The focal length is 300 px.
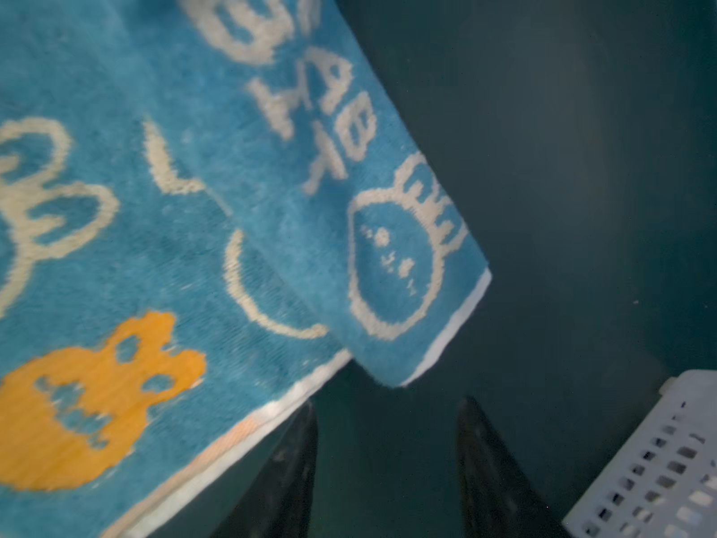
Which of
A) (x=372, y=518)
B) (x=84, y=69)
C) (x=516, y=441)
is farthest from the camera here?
(x=516, y=441)

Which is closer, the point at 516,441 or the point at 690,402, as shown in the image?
the point at 516,441

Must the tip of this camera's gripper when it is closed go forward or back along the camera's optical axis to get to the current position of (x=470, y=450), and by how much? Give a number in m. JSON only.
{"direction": "back", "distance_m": 0.024}

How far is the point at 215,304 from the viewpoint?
0.11 meters

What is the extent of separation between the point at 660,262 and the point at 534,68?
146 millimetres

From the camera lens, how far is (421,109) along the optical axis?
0.13 metres

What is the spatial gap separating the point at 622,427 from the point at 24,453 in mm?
279

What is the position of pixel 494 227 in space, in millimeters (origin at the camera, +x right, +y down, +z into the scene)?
(68, -20, 147)

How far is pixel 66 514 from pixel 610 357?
25.4 cm

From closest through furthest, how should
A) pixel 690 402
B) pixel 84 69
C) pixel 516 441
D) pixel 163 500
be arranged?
1. pixel 84 69
2. pixel 163 500
3. pixel 516 441
4. pixel 690 402

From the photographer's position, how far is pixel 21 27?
0.282 feet

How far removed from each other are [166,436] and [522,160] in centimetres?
18.7

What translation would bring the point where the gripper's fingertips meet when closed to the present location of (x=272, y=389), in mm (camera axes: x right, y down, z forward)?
(-36, -2, 20)

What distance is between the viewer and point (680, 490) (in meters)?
0.15

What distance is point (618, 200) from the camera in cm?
17.1

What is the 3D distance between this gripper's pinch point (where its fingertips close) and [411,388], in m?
0.05

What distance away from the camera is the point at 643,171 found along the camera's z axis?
0.18 metres

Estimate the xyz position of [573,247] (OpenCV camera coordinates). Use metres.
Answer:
(0.122, -0.012, 0.163)

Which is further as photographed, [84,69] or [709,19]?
[709,19]

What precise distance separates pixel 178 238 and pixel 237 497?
0.09 meters

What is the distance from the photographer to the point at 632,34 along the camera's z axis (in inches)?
6.52

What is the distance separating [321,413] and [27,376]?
0.09 m

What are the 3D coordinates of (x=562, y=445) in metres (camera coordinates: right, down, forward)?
(0.116, 0.093, 0.171)

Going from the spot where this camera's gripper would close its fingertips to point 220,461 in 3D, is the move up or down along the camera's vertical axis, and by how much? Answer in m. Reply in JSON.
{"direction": "down", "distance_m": 0.019}

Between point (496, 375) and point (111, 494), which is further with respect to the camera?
point (496, 375)

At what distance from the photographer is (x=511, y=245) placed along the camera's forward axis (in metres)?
0.15

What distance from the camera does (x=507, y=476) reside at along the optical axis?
65mm
